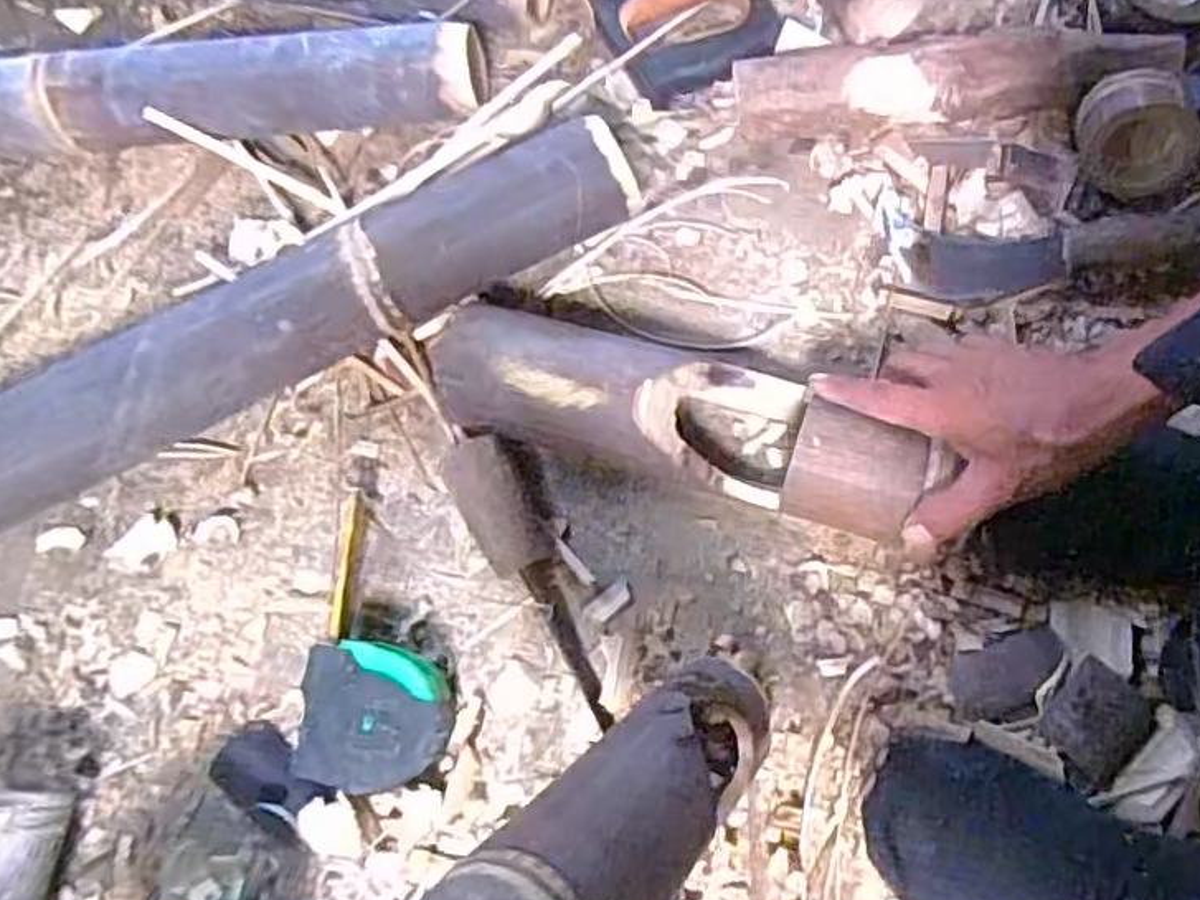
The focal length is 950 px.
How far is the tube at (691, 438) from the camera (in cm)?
57.0
